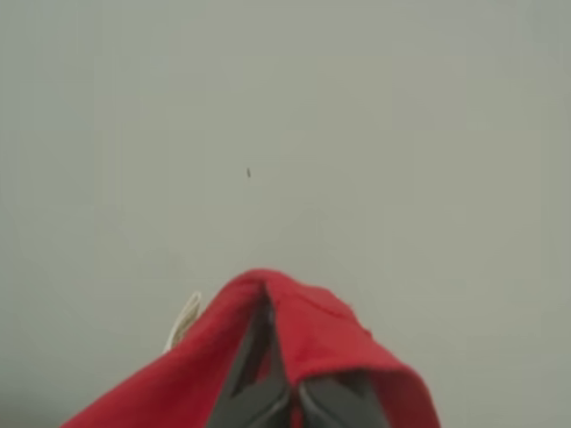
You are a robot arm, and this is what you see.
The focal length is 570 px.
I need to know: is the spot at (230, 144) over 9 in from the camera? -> Yes
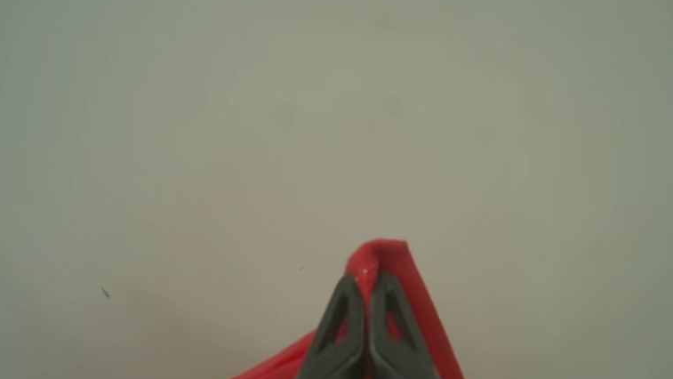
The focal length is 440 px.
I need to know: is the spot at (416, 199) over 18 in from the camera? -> No
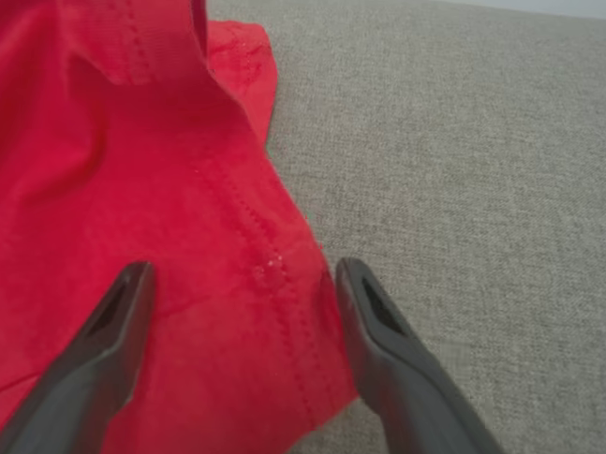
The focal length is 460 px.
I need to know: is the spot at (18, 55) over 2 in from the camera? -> Yes
